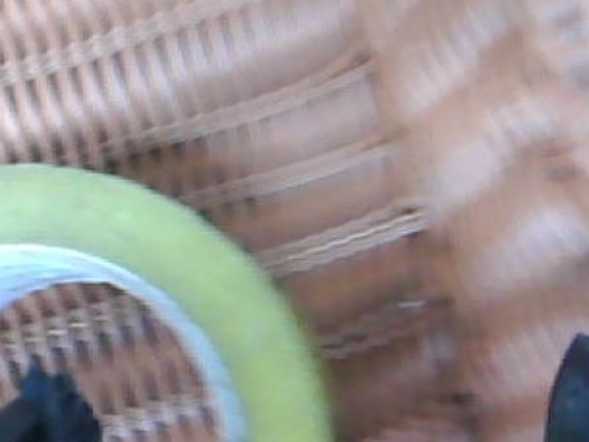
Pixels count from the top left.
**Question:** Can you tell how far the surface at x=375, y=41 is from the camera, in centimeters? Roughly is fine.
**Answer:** 22 cm

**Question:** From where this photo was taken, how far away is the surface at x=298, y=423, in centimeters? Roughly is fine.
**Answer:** 17 cm

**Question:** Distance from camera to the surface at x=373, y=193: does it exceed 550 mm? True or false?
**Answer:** false

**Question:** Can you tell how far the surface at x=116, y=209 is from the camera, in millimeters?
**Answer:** 182 mm

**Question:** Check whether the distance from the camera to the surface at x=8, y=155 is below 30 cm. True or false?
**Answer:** true

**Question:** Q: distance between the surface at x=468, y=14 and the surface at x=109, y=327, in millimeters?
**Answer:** 112 mm

